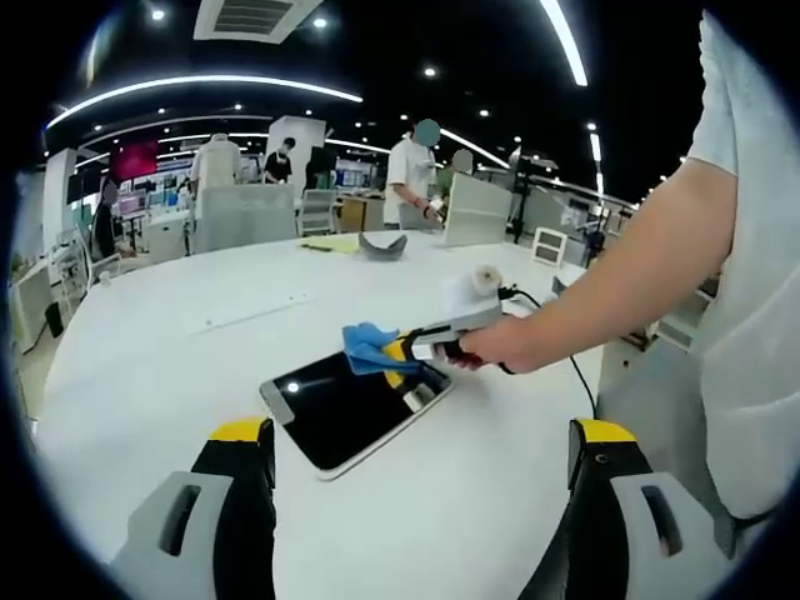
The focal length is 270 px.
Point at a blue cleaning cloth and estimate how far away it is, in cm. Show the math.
Location: (365, 340)
Endpoints: (380, 330), (382, 370)
Size in pixels = sqrt((382 - 380)^2 + (370 - 330)^2) = 40 px
Physical size ≈ 6.2 cm
Distance = focal length * physical size / size in pixels = 270 * 6.2 / 40 = 41.9 cm
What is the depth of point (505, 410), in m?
0.337
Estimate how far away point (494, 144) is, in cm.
492.5
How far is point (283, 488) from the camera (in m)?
0.187
